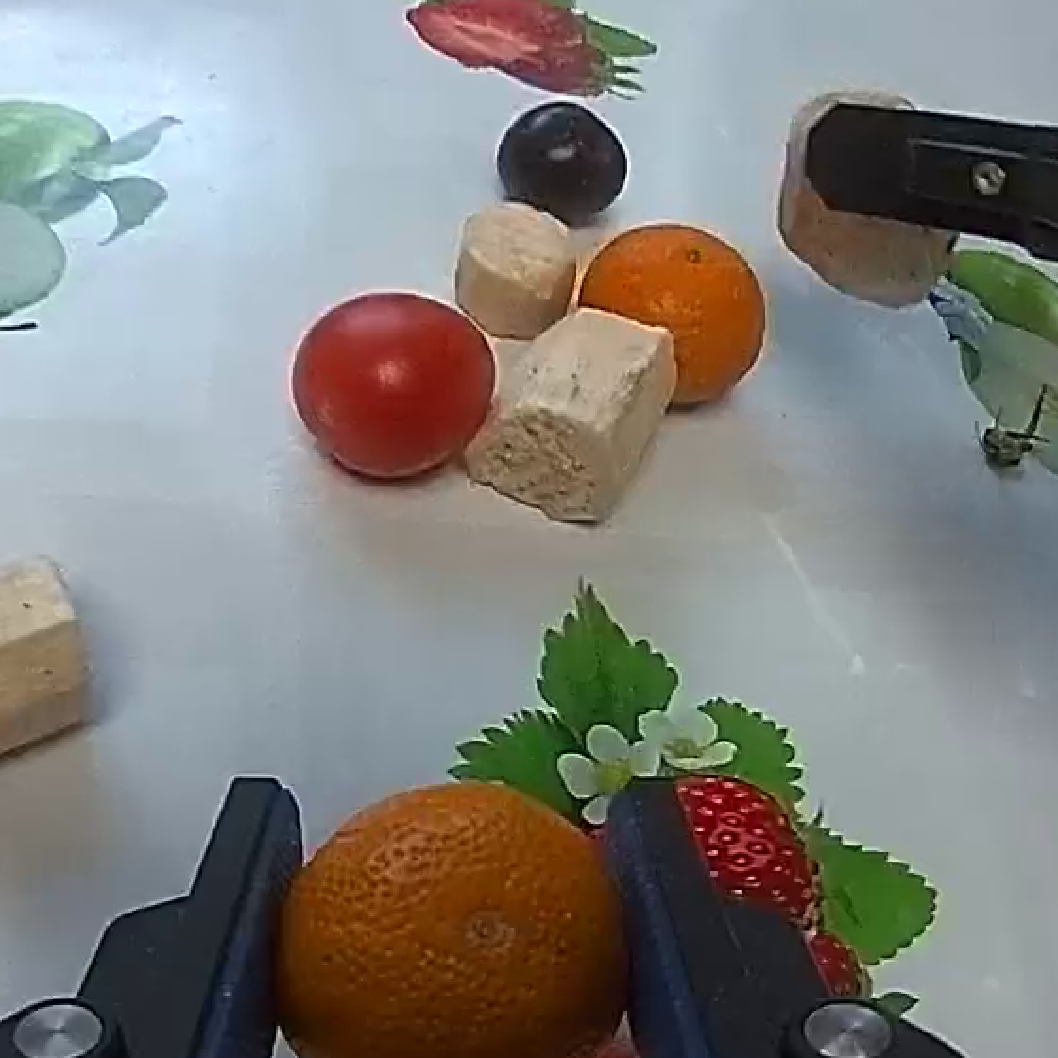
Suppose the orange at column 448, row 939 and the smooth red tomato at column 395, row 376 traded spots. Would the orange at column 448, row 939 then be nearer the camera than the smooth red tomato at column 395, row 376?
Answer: No
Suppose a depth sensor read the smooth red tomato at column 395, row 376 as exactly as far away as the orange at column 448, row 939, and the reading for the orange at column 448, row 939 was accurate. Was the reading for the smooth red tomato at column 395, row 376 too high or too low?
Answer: Too low
